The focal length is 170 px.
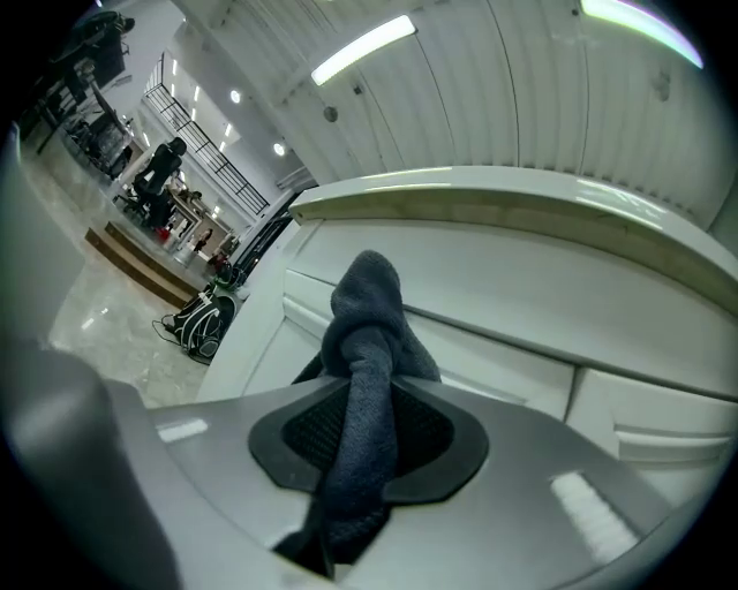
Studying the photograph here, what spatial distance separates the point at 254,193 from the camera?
5.125 metres

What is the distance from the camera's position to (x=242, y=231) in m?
5.319

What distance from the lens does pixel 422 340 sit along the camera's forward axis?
10.5 centimetres

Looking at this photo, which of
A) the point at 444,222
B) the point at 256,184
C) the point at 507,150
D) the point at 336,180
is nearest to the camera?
the point at 444,222

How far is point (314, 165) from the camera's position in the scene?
7.623ft

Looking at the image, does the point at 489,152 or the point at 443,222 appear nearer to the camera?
the point at 443,222

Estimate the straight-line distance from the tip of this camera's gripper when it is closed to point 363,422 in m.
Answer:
0.032

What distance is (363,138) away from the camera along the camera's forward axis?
5.960ft

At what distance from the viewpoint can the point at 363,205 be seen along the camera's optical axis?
0.175 meters

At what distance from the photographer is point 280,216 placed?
16.166ft

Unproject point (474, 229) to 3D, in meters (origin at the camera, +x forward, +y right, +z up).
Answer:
(0.128, 0.084, 0.050)

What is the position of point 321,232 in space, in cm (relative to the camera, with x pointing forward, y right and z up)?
(21.8, -6.9, 7.7)

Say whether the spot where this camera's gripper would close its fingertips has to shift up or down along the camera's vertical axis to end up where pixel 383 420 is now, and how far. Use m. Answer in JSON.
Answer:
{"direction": "down", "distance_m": 0.019}

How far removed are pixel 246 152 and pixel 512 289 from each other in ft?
24.994

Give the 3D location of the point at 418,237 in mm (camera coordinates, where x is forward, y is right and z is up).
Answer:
(148, 40, 46)

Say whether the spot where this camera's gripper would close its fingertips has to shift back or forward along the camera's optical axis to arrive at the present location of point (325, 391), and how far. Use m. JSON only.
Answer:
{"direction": "back", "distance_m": 0.027}

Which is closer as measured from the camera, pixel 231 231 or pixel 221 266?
pixel 221 266

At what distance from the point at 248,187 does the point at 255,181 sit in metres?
0.324

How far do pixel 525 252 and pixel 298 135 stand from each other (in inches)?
122.93

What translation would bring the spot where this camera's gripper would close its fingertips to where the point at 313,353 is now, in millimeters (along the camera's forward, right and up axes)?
(27, -43, 1)

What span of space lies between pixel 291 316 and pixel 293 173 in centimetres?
649.4

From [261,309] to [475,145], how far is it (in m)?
2.298

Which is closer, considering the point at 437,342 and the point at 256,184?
the point at 437,342

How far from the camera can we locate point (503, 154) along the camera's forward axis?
1.288 m

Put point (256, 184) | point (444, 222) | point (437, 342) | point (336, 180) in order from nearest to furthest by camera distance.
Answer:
point (437, 342) < point (444, 222) < point (336, 180) < point (256, 184)

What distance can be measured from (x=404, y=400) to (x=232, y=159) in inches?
300.14

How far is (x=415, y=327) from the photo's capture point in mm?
111
